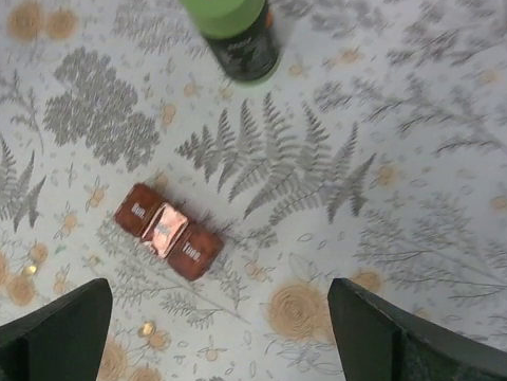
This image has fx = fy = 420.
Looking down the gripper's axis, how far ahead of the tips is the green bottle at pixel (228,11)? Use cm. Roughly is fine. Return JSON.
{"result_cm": 16}

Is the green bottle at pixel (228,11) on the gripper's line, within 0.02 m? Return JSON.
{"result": false}

